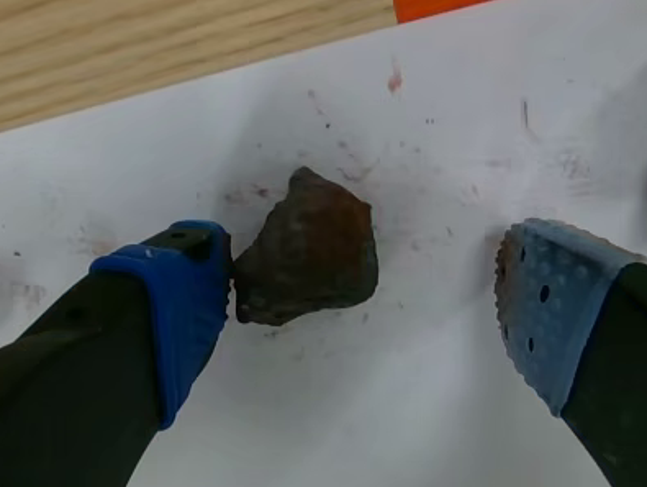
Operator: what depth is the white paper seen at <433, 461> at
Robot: 14.1 cm.
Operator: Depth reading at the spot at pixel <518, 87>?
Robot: 11.1 cm.
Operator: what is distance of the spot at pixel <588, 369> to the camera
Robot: 10.5 cm.
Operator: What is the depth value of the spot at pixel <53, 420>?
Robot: 8.1 cm.
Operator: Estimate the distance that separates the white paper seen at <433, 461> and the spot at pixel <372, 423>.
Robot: 1.7 cm.
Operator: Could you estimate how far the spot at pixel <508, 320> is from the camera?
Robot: 12.6 cm.
